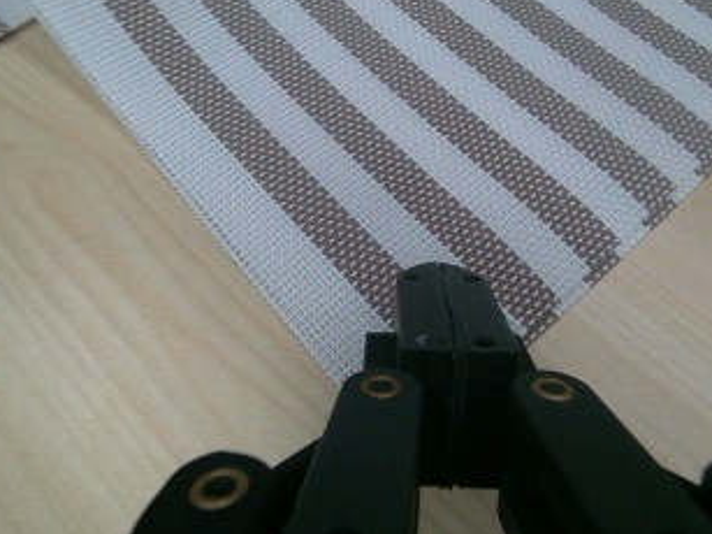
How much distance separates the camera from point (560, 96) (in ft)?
0.453

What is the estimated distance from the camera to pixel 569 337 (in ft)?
0.371

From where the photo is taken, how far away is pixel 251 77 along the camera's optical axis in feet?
0.472

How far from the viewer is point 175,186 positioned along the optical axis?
132 millimetres

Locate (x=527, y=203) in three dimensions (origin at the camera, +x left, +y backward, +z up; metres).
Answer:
(-0.044, -0.126, 0.016)

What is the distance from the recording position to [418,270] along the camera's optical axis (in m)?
0.093

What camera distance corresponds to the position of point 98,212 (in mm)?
130

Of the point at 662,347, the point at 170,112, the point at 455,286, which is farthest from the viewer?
the point at 170,112

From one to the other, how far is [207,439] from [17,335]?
0.167ft

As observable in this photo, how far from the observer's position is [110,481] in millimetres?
107

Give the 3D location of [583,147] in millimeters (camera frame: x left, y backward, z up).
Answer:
(-61, -132, 32)

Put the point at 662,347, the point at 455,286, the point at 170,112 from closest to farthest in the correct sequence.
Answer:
the point at 455,286 < the point at 662,347 < the point at 170,112

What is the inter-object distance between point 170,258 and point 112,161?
34 mm

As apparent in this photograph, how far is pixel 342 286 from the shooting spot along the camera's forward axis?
120 mm

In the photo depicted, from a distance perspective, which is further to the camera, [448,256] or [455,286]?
[448,256]

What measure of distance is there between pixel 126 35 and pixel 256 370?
0.353 ft

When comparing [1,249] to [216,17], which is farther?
[216,17]

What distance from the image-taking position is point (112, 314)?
12.0 cm

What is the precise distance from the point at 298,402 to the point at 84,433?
45 millimetres

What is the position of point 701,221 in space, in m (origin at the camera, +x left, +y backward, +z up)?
(-0.088, -0.122, 0.012)

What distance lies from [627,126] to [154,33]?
0.138 m

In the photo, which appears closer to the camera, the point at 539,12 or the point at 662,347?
the point at 662,347
